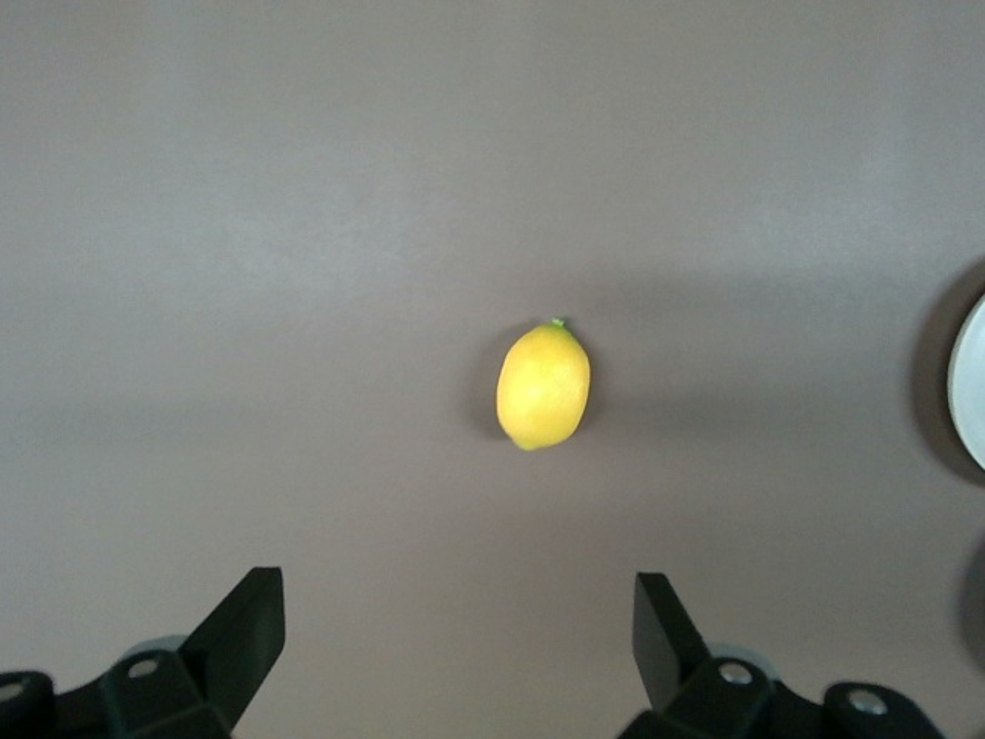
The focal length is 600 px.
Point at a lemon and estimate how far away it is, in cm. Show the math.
Location: (542, 391)
Endpoints: (544, 325), (544, 447)
Apparent size = 447 - 325 = 122 px
Actual size ≈ 8.4 cm
Distance = focal length * actual size / apparent size = 600 * 8.4 / 122 = 41.3 cm
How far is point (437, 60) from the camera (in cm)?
41.3
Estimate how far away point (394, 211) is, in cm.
43.1
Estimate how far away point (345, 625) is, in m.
0.489
